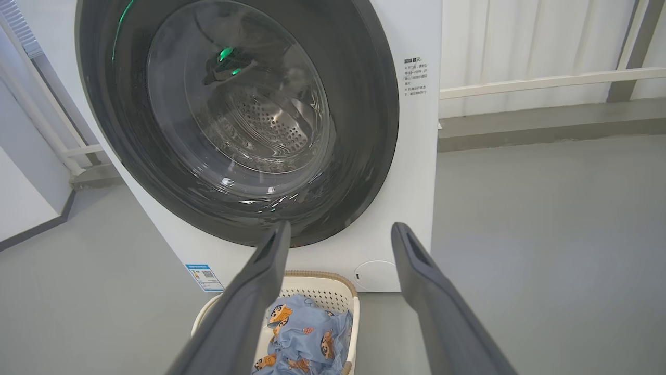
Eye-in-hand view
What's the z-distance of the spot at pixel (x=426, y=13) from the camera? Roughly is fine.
29 cm.
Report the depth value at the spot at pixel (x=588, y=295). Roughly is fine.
Maybe 51 cm.
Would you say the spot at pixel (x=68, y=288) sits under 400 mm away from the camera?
No.
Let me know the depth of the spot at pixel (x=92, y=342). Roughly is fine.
Looks like 62 cm.
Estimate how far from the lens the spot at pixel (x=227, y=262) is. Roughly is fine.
58 cm.
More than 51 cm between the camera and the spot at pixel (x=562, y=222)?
Yes.
